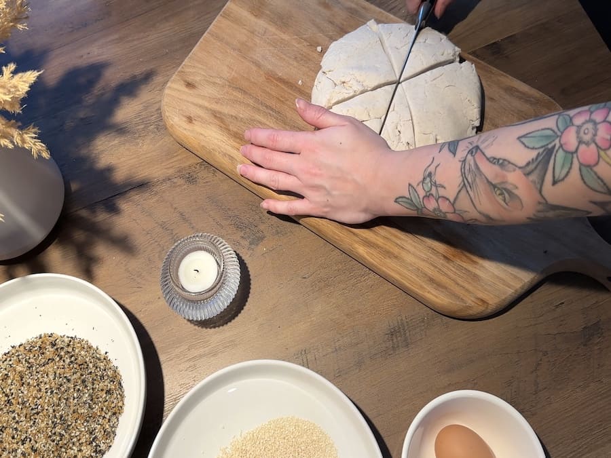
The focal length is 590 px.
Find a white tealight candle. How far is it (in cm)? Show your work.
Pixel: (197, 271)
Endpoints: (187, 290), (209, 253)
Size in the image = √((209 − 187)² + (290 − 253)²) = 43 px
Physical size ≈ 4.3 cm
Distance = focal length × physical size ÷ size in the image = 590 × 4.3 ÷ 43 = 59.0 cm
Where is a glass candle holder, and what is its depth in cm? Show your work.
Pixel: (210, 289)
Endpoints: (193, 320), (208, 234)
Size in the image = √((208 − 193)² + (320 − 234)²) = 87 px
Physical size ≈ 8.7 cm
Distance = focal length × physical size ÷ size in the image = 590 × 8.7 ÷ 87 = 59.0 cm
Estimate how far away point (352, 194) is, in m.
0.568
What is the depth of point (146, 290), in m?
0.601
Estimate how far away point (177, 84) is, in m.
0.632
